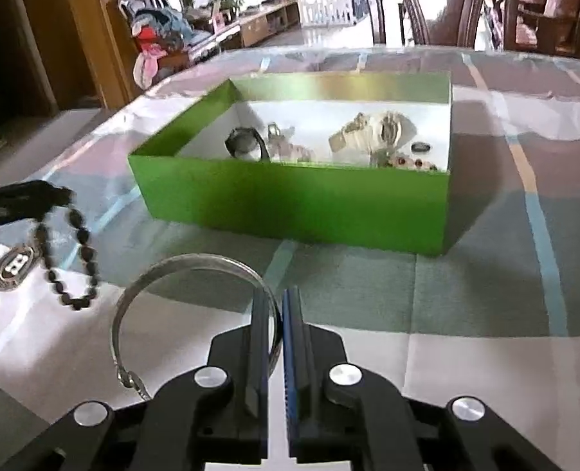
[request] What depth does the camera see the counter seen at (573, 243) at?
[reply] Somewhere near 260 millimetres.
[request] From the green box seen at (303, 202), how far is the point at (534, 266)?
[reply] ~183 millimetres
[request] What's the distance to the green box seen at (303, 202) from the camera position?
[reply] 292 millimetres or so.
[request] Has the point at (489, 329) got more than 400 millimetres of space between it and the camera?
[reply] nope
